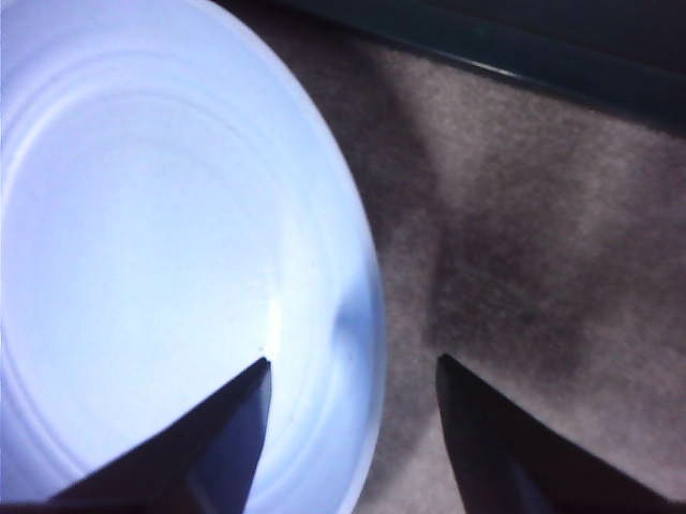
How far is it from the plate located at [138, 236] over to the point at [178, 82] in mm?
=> 52 millimetres
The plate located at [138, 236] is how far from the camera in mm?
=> 162 millimetres
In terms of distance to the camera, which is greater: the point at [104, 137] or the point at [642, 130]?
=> The point at [104, 137]
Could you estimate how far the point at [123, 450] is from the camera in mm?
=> 170 millimetres
